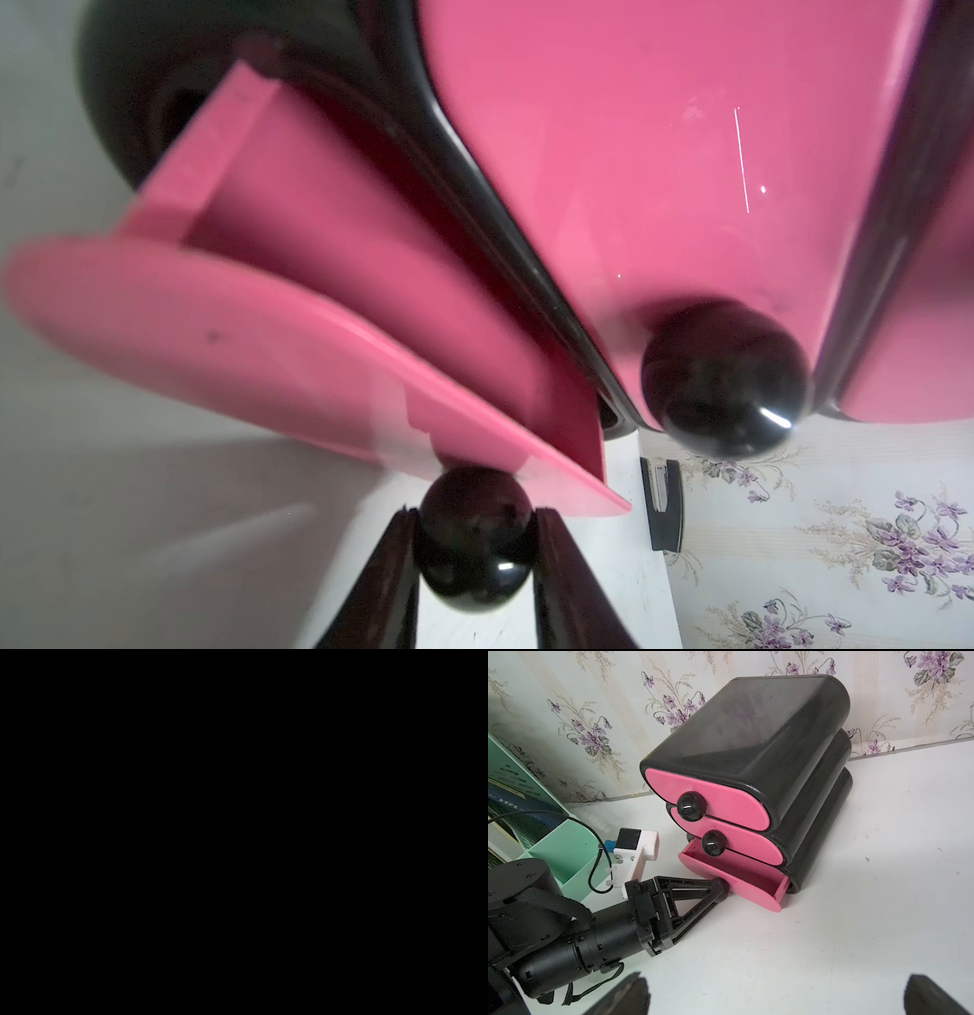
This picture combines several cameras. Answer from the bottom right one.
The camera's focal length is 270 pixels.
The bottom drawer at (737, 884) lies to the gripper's left.
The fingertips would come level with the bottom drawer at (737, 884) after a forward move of 236 millimetres.
